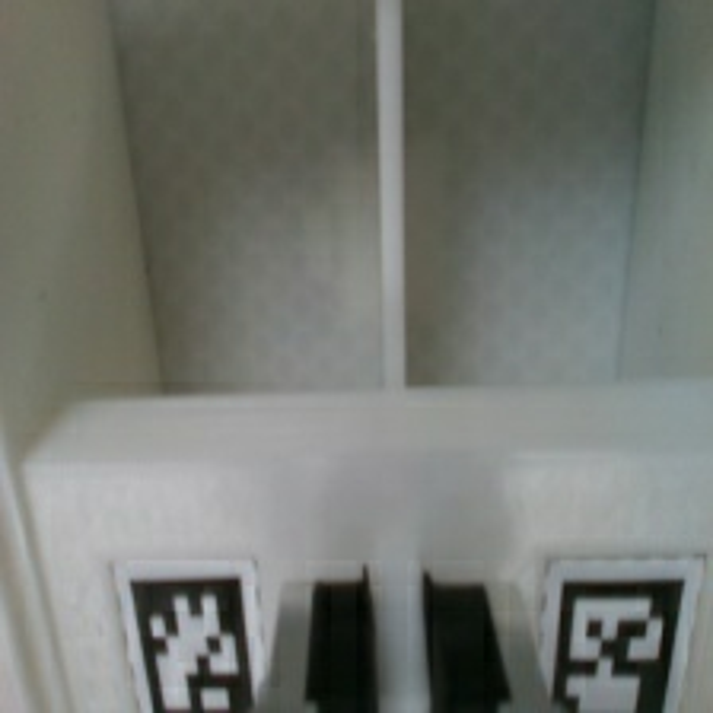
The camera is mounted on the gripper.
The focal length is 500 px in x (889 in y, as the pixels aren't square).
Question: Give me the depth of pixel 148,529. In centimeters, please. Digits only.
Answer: 7.3

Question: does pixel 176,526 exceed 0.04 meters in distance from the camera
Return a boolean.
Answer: true

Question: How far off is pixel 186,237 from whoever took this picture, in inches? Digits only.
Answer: 5.9

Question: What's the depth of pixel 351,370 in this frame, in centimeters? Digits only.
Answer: 15.8

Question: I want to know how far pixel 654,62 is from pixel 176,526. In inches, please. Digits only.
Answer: 5.2

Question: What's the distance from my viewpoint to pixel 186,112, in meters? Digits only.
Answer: 0.142

